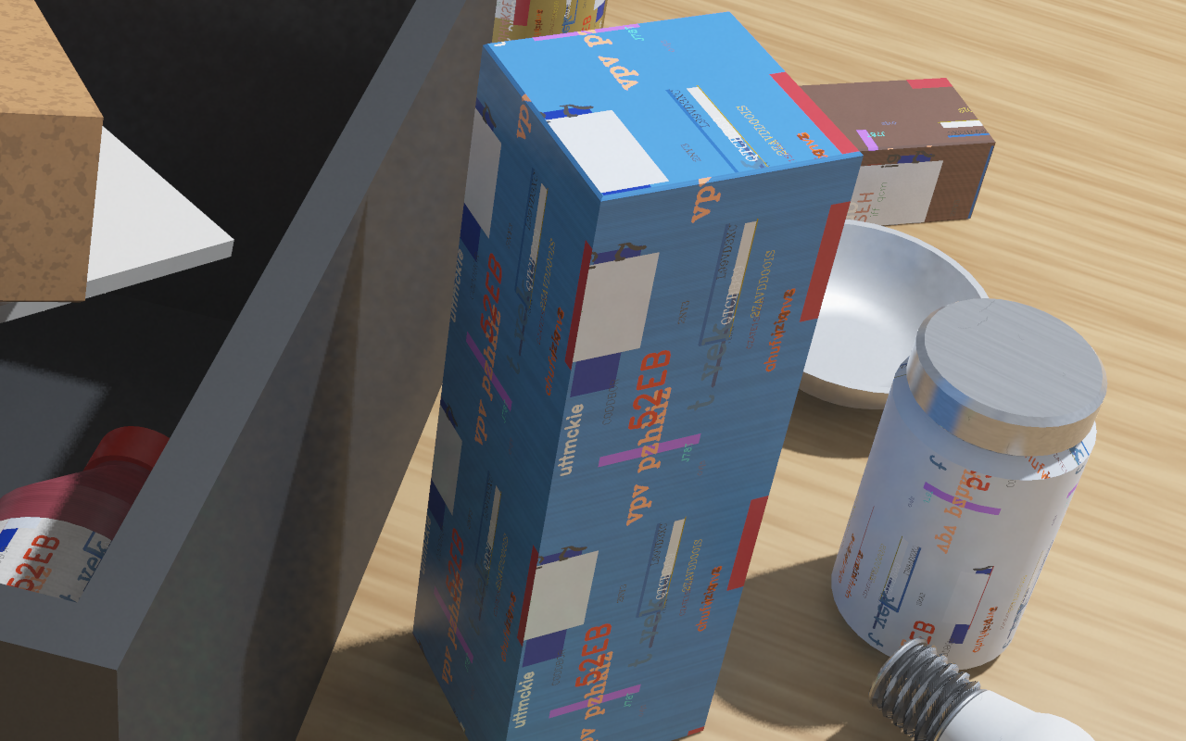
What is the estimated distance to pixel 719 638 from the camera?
546 mm

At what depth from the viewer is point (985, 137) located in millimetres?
771

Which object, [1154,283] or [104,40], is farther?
[1154,283]

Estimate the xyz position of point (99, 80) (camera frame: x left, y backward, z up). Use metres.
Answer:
(0.158, -0.626, 0.093)

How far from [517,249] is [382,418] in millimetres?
124

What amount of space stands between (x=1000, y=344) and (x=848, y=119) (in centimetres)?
22.8

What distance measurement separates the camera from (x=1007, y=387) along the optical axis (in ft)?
1.785

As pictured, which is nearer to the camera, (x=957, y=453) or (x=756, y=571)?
(x=957, y=453)

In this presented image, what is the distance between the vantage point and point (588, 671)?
0.527 metres

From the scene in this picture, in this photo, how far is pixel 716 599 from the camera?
0.532m

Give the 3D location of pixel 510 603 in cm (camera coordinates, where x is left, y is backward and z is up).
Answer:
(2.1, -50.8, -6.1)

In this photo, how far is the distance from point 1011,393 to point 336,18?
0.756 ft

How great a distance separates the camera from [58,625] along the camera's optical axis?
354 mm

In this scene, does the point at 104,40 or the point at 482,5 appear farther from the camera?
the point at 104,40

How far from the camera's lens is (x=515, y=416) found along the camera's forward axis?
480 millimetres

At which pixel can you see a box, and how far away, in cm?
(620,371), 45.2 cm

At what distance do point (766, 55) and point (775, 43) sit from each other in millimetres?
422

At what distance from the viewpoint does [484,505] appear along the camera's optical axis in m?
0.511
